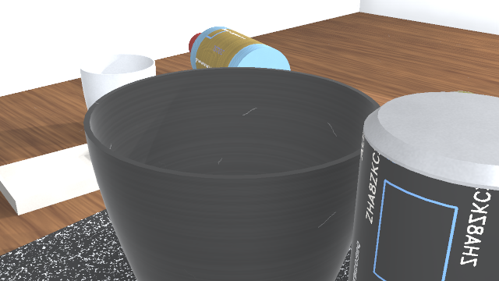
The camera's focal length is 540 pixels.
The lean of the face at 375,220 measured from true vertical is 0°.
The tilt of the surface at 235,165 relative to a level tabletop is 77°.
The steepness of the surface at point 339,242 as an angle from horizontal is 78°.
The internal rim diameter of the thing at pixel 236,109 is 5.4 inches.
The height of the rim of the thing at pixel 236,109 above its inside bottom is 3.4 inches.
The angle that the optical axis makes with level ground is 24°.
